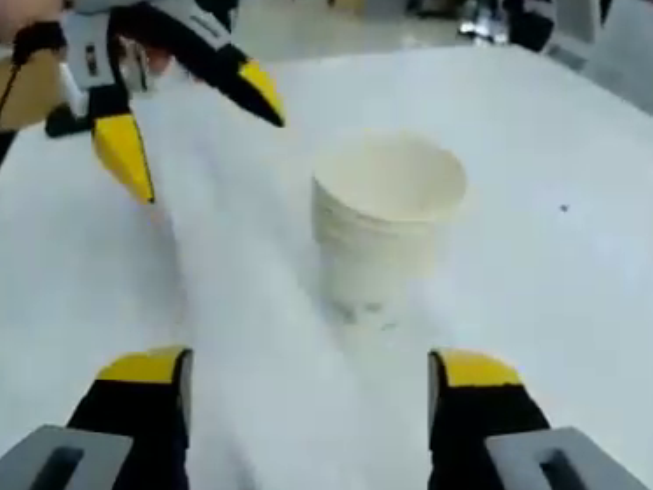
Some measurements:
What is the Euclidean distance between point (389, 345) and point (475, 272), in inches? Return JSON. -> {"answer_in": 4}
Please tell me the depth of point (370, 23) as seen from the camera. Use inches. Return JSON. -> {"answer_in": 163}
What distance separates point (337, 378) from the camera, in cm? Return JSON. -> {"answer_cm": 21}
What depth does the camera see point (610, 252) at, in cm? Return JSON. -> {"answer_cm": 28}
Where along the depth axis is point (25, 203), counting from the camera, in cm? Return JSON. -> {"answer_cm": 31}
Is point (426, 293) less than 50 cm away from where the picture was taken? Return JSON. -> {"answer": true}
